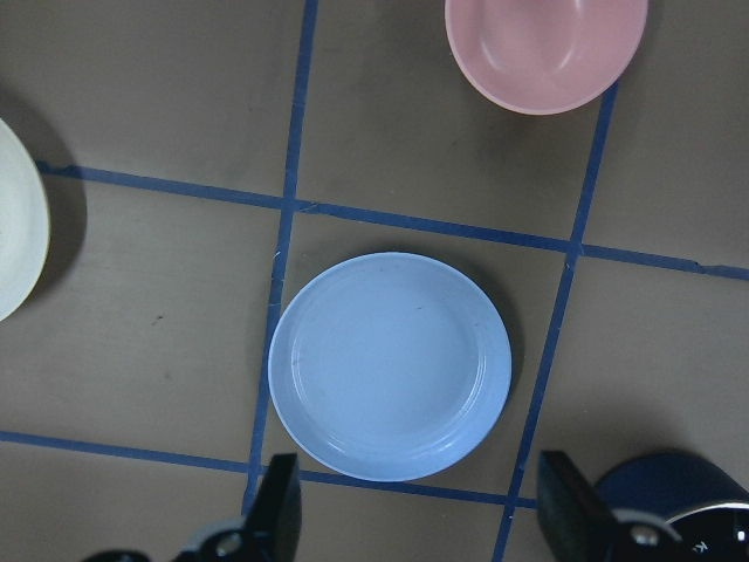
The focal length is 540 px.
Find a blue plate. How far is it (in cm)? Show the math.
Pixel: (389, 363)
Edge pixels: (269, 367), (510, 367)
Size in pixels = 510 - 269 = 241 px
Actual size ~ 19.7 cm
Distance from the camera = focal length * actual size / size in pixels = 540 * 19.7 / 241 = 44.1 cm
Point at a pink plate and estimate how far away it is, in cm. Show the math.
Pixel: (540, 57)
Edge pixels: (454, 57), (631, 57)
Size in pixels = 631 - 454 = 177 px
Actual size ~ 11.9 cm
Distance from the camera = focal length * actual size / size in pixels = 540 * 11.9 / 177 = 36.3 cm
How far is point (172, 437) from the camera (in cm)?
47.8
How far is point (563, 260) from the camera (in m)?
0.449
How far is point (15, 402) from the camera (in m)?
0.468
